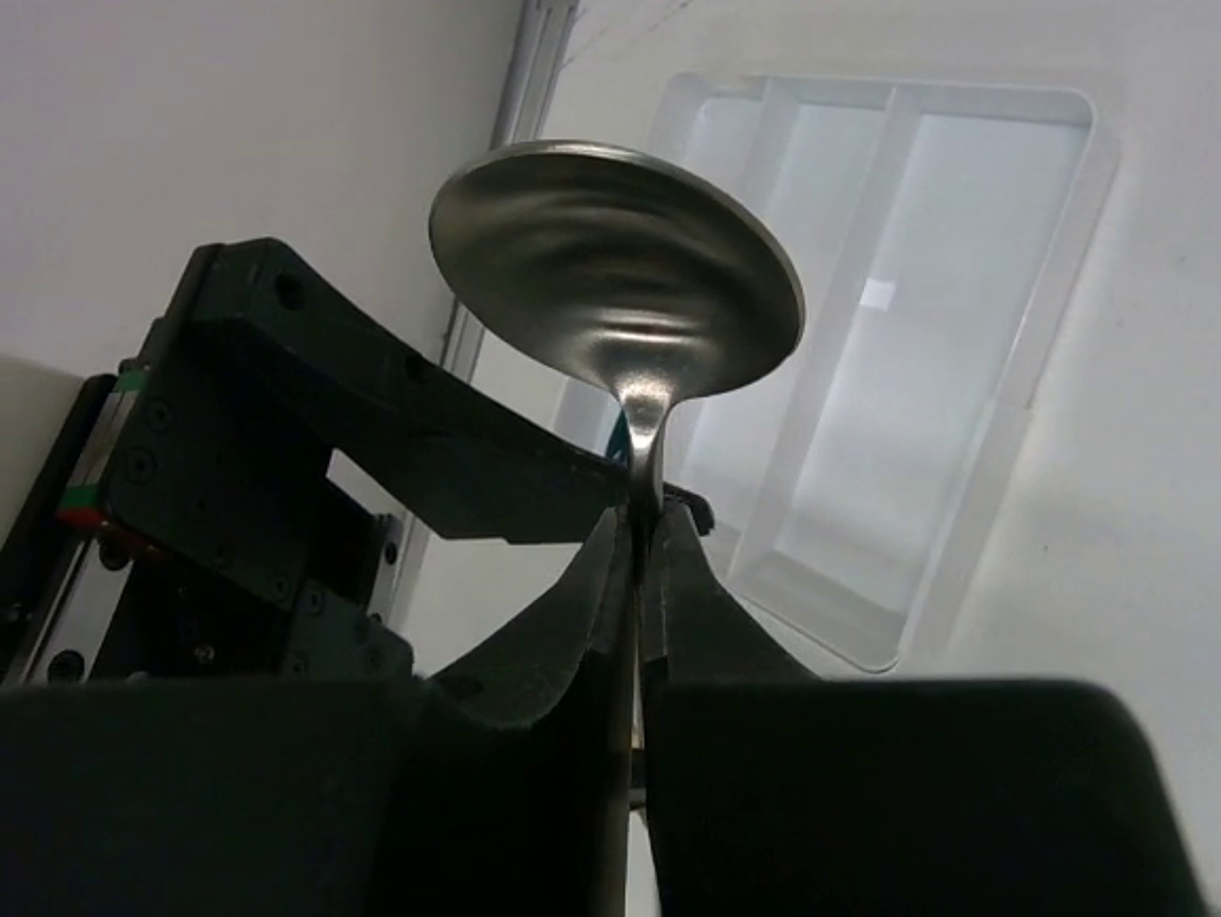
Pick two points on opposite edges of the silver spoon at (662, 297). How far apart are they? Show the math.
Physical span ≈ 4.0 cm
Edge pixels: (556, 367), (765, 230)
Apparent span = √((765 − 556)² + (367 − 230)²) = 250 px
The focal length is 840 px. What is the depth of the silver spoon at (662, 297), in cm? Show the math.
Distance from the camera = focal length × physical span / apparent span = 840 × 4.0 / 250 = 13.4 cm
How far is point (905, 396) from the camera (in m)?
0.413
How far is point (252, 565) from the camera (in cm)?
16.5
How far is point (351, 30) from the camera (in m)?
0.668
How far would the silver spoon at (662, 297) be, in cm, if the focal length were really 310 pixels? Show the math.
Distance from the camera = focal length × physical span / apparent span = 310 × 4.0 / 250 = 5.0 cm
